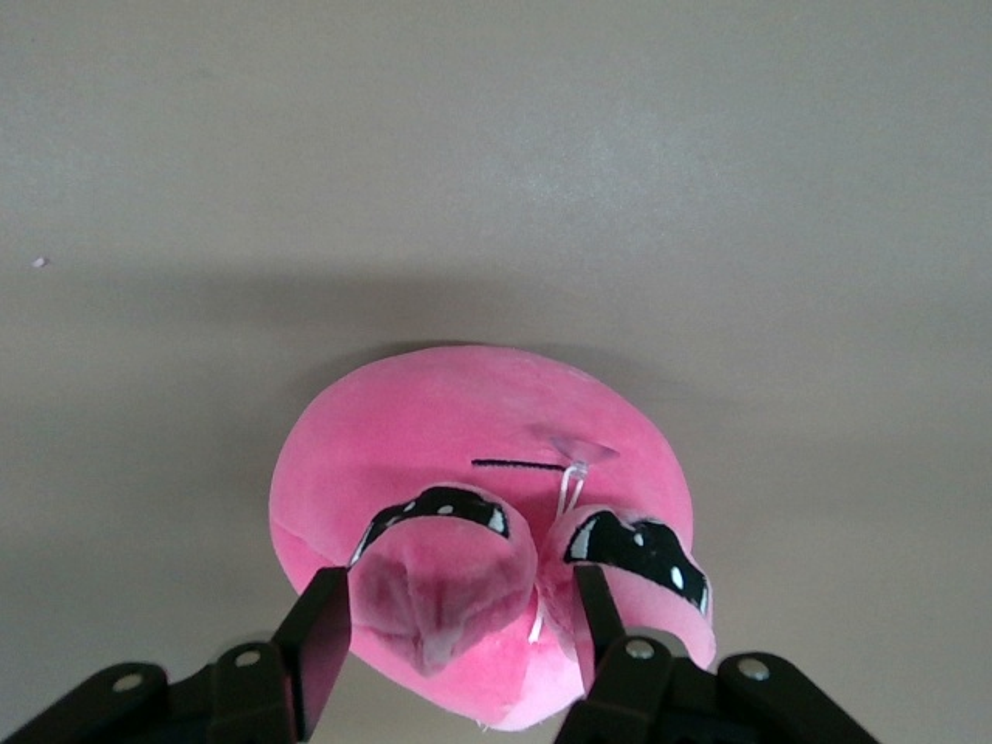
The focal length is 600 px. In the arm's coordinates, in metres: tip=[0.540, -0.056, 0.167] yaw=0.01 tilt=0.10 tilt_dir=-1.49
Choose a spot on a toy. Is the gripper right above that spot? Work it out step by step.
Toy: pixel (459, 473)
Spot straight below the gripper: (460, 592)
Offset right in the image ≈ -0.002 m
Offset up in the image ≈ 0.015 m
Image right, in the arm's axes = (cos(yaw), sin(yaw)) = (cos(0.01), sin(0.01)) = (1.000, 0.010)
Image up, in the arm's axes = (-sin(yaw), cos(yaw)) = (-0.010, 1.000)
Move = offset right × image right + offset up × image up = -0.002 × (1.000, 0.010) + 0.015 × (-0.010, 1.000) = (-0.002, 0.015) m
Goal = tip + move = (0.540, -0.056) + (-0.002, 0.015) = (0.538, -0.041) m
Distance to move = √((-0.002)² + 0.015²) = 0.015 m
Lined up (within 0.02 m)? 0.015 < 0.02, so yes
